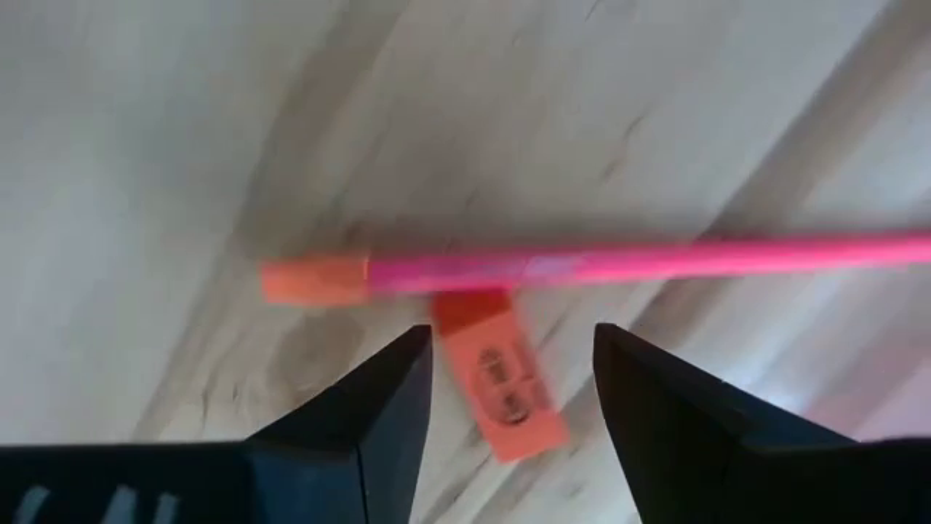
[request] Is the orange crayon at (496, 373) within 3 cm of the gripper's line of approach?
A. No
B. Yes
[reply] B.
